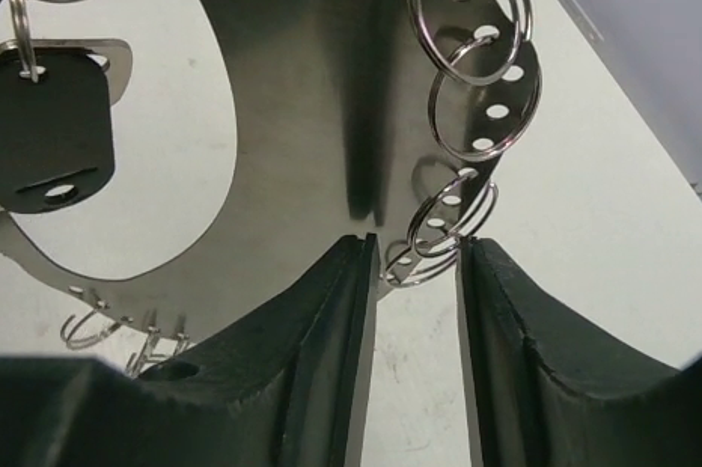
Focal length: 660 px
Would lining up on the thin curved metal plate at [342, 157] mean heading right? (yes/no)
=> No
Along the gripper's forward direction, how far do the fingertips have left to the thin curved metal plate at [342, 157]? I need it in mm.
=> It's 7 mm.
